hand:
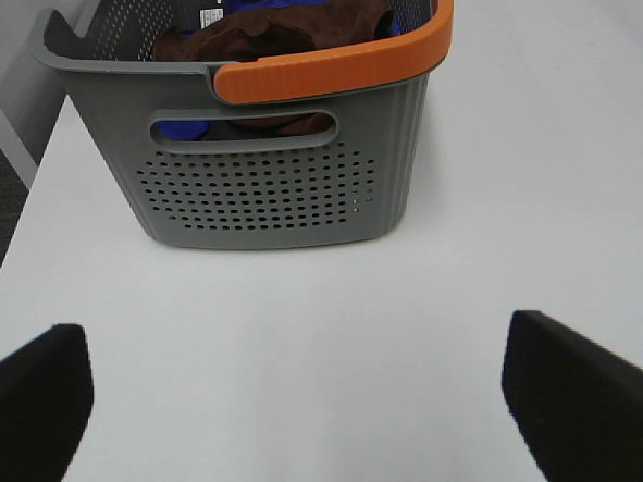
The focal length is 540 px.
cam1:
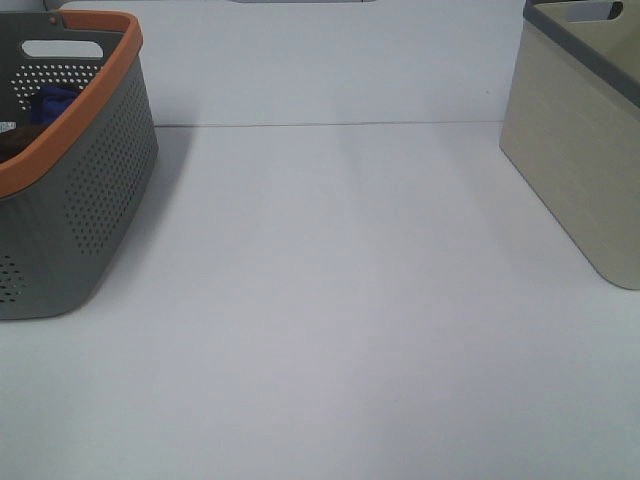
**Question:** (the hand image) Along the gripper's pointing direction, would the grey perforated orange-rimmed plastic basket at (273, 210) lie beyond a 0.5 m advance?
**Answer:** Nope.

